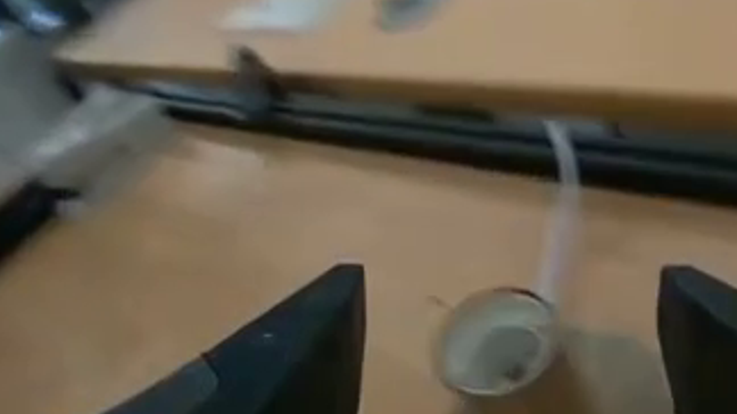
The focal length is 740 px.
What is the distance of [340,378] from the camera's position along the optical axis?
0.088 meters

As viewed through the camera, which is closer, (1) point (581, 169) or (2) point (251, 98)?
(1) point (581, 169)

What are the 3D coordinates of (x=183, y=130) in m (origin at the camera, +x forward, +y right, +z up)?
(0.678, -0.164, 0.069)

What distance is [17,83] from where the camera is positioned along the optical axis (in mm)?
2356

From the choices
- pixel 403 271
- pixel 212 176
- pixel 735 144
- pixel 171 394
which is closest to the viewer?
pixel 171 394

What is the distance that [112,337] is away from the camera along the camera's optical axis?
0.493m

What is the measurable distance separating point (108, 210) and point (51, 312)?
0.347 ft

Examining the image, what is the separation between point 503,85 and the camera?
0.473 metres

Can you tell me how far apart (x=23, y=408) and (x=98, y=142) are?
9.71 inches

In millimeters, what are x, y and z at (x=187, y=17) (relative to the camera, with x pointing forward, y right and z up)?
(945, -226, 241)

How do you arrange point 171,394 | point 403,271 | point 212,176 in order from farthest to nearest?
point 212,176, point 403,271, point 171,394

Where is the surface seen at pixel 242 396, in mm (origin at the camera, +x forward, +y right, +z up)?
(68, -11, -17)

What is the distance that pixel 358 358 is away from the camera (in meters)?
0.099

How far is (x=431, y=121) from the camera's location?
454mm

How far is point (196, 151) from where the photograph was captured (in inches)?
24.83

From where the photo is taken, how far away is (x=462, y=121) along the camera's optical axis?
0.447m

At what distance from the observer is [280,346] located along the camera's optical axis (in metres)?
0.078

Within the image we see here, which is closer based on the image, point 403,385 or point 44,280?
point 403,385

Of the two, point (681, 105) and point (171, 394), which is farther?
point (681, 105)

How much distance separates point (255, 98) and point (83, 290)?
0.190 meters

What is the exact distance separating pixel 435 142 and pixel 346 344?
0.356m

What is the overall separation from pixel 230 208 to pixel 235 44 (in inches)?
11.95

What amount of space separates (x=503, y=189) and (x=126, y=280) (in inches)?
11.09
